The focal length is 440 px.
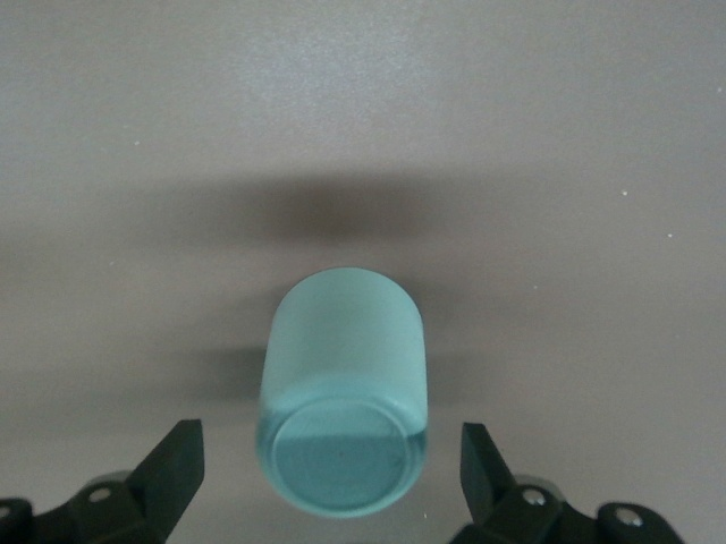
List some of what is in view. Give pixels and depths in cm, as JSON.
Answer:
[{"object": "mint cup", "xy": [344, 391], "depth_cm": 13.4}]

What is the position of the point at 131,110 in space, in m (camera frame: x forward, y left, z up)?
(0.183, 0.099, 0.069)

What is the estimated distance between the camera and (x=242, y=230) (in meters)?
0.200

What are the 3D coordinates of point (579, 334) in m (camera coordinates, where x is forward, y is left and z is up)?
(0.219, -0.107, -0.031)

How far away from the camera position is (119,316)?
0.210 metres

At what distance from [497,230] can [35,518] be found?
0.618 ft

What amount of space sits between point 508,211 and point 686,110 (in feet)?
0.284

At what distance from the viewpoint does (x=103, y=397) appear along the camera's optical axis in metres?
0.223

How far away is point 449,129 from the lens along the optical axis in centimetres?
18.9

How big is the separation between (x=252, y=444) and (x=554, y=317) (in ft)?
0.557

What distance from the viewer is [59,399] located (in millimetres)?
223

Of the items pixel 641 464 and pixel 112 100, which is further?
pixel 641 464

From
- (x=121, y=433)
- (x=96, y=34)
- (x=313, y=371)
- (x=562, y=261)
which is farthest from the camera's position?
(x=121, y=433)

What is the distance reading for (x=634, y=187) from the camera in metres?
0.198

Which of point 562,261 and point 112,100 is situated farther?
point 562,261

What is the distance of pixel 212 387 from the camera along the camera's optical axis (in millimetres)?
223

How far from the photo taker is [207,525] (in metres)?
0.249

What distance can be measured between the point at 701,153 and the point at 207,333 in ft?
0.800
